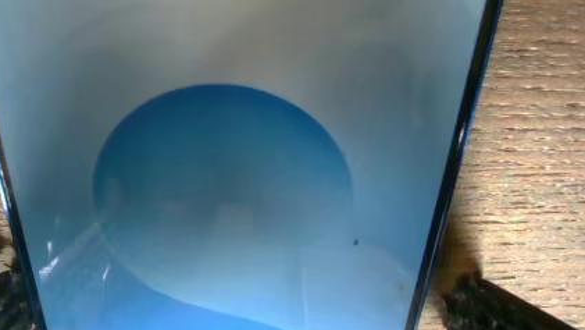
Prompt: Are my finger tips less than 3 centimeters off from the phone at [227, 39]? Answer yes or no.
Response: No

